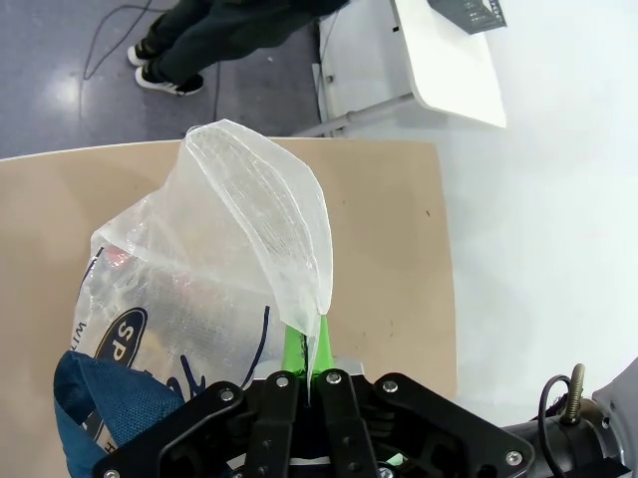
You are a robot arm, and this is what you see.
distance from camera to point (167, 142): 35.5 centimeters
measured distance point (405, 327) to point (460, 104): 56.6 centimeters
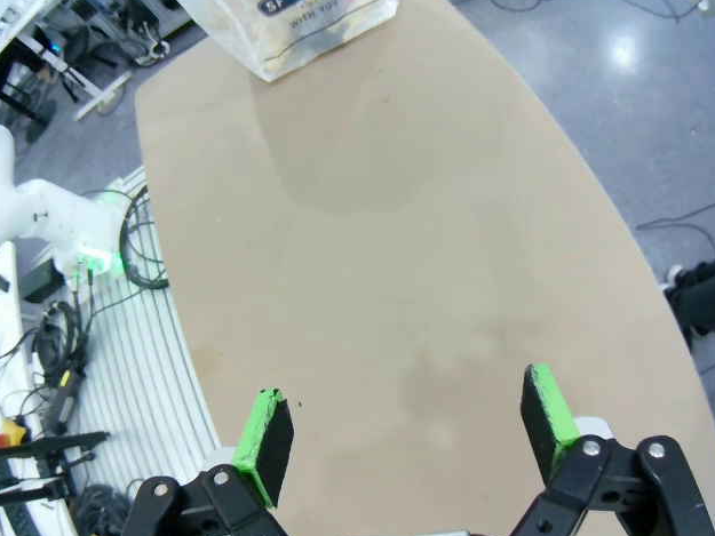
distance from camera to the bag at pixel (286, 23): 52.6 centimeters
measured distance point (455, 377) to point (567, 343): 13.7 centimeters
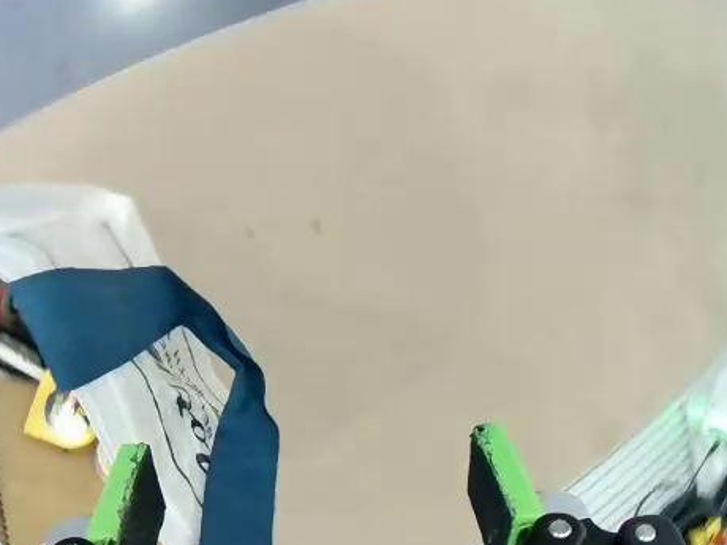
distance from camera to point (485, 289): 56.3 centimeters
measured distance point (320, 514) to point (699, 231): 58.5 centimeters
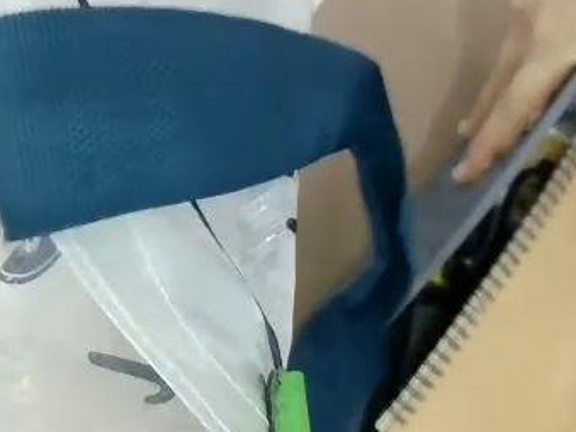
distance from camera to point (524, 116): 27.3 centimeters
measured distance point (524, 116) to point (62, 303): 29.2 centimeters
